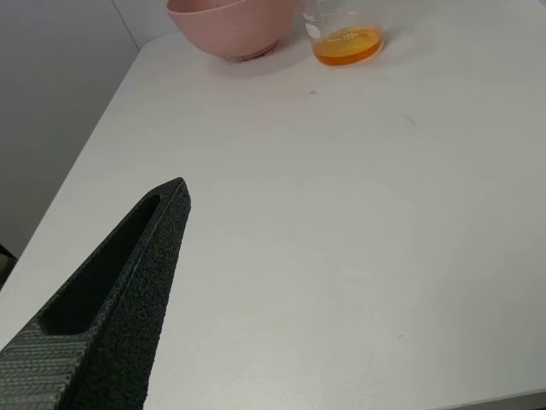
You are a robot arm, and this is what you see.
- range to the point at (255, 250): 12.4 inches
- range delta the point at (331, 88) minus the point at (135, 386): 13.3 inches
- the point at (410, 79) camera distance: 15.6 inches
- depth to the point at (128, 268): 3.6 inches
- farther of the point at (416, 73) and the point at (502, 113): the point at (416, 73)
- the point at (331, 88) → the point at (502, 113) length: 6.3 inches
